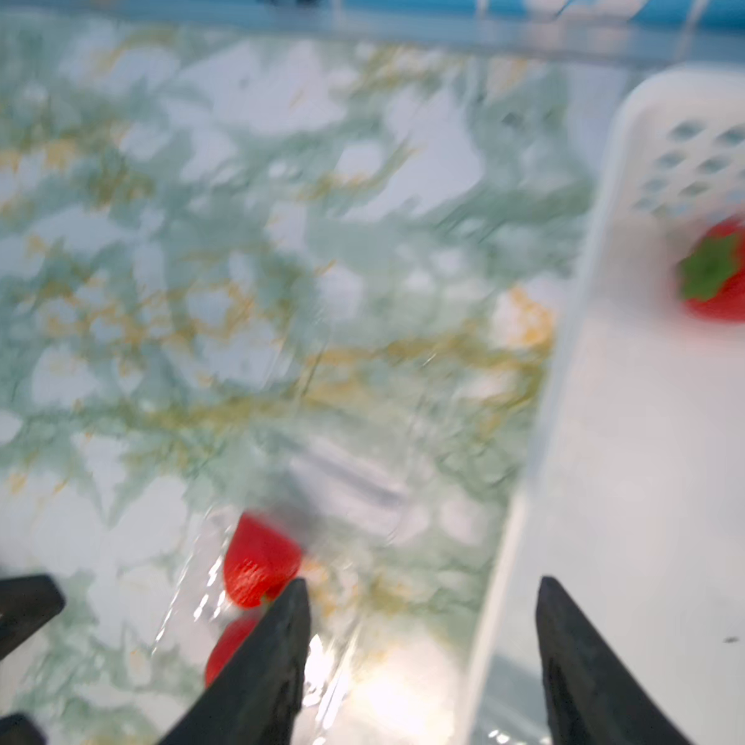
Relative to the end effector, the red strawberry at (261, 562) falls on the left.
Ignoring sideways offset, the red strawberry at (261, 562) is ahead of the fingertips along the gripper's pointing direction by 88 millimeters.
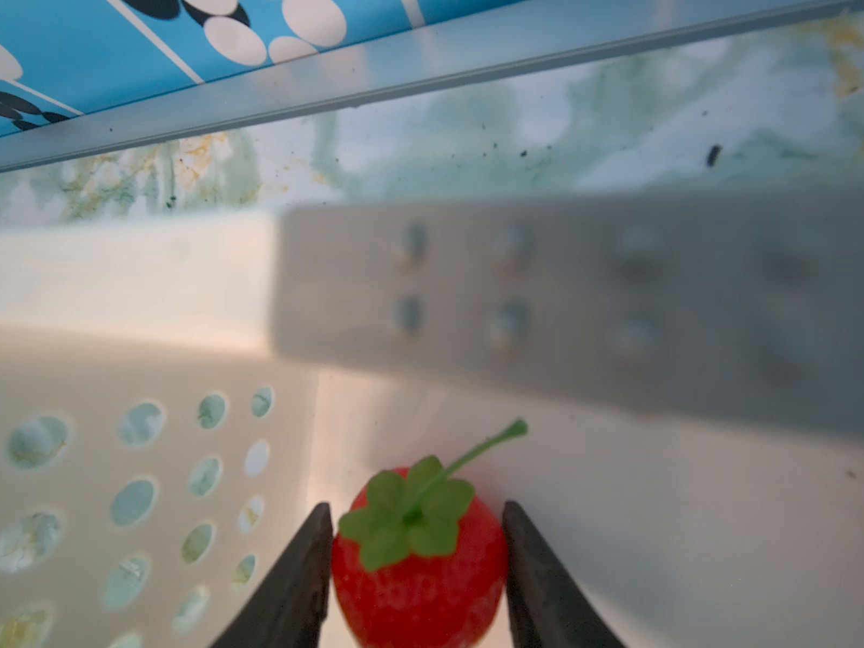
Relative to the end effector, the perforated white basket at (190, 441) falls on the left.
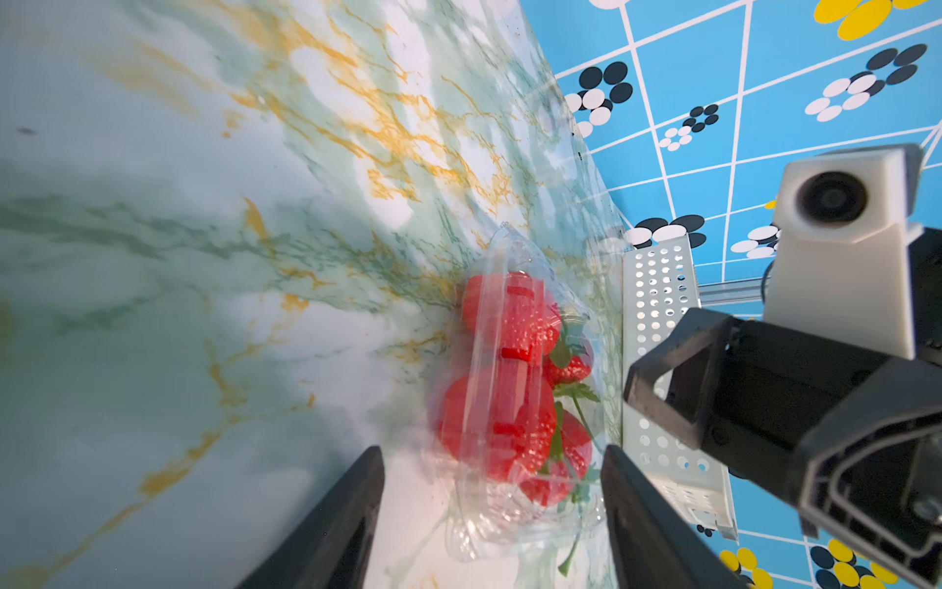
Relative to the end effector, the strawberry at (521, 415) falls on the right.
